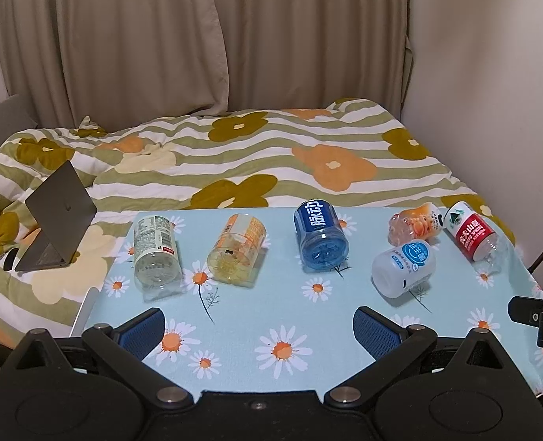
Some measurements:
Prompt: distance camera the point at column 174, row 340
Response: 0.313 meters.

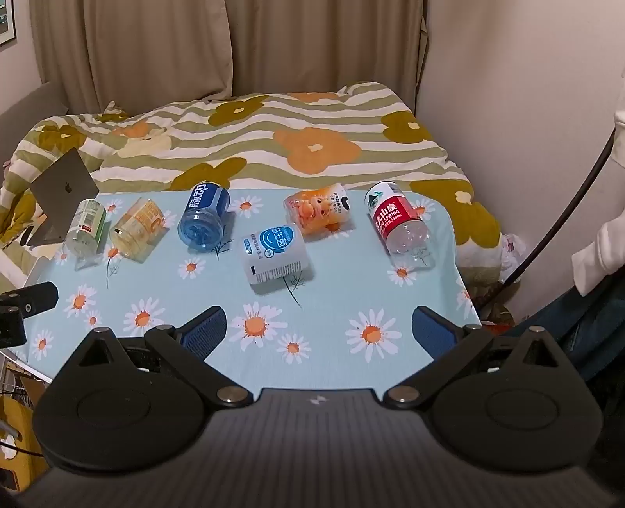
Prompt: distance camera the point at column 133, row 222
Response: 0.361 meters.

